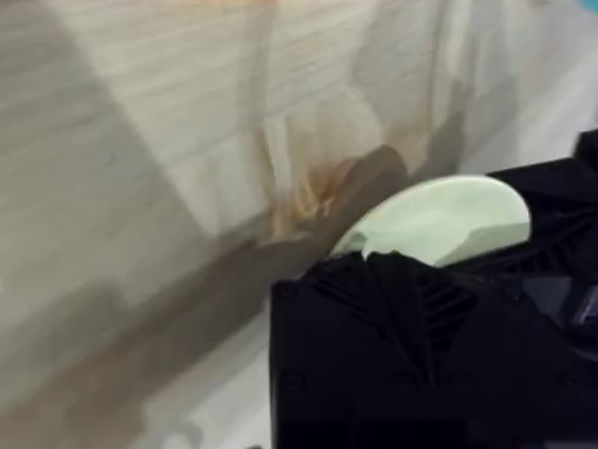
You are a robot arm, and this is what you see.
Operator: how far is it the surface at (292,90) to the surface at (313,119)
Robot: 0.7 in
Operator: The surface at (533,69) and the surface at (99,40): which of them is farther from the lens?
Robot: the surface at (533,69)
Operator: From the camera's point of view, how much farther is the surface at (292,90) than the surface at (127,127)?
Robot: 1.9 in
Operator: Is the gap between the camera and the surface at (188,120) smaller than 8 in? Yes or no?
Robot: yes
Operator: How much distance separates the camera from the surface at (313,119)?
Robot: 7.0 in
